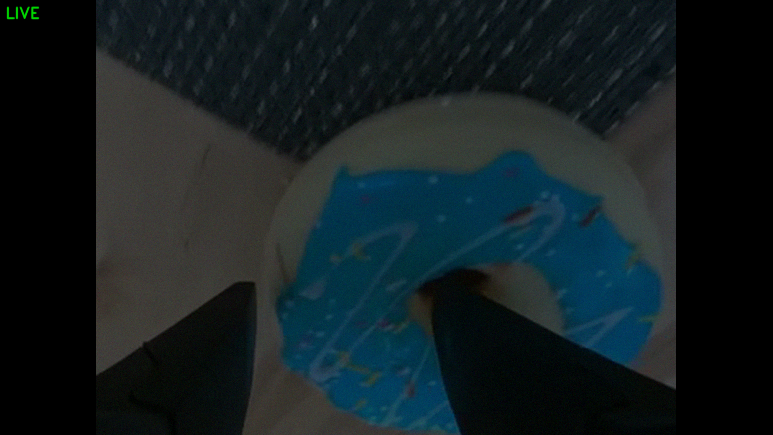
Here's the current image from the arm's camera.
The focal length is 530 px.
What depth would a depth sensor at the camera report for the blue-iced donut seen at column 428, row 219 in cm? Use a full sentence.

The blue-iced donut seen at column 428, row 219 lies at roughly 9.9 centimeters from the camera.

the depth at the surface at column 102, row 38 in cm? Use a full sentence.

Measured from the camera, the surface at column 102, row 38 is 10.9 centimeters away.

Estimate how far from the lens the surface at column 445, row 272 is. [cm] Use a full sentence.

The surface at column 445, row 272 appears at a camera distance of 10.5 centimeters.

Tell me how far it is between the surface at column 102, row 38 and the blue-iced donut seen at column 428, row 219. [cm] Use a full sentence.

The surface at column 102, row 38 and the blue-iced donut seen at column 428, row 219 sit about 8.1 centimeters from each other.

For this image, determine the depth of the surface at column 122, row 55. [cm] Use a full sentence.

The estimated depth of the surface at column 122, row 55 from the camera is 11.1 centimeters.

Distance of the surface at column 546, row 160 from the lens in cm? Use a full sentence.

The camera is separated from the surface at column 546, row 160 by 10.0 centimeters.

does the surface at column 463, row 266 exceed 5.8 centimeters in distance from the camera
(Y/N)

Y

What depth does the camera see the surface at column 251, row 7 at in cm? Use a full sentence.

Seen from the camera, the surface at column 251, row 7 lies at a depth of 10.6 centimeters.

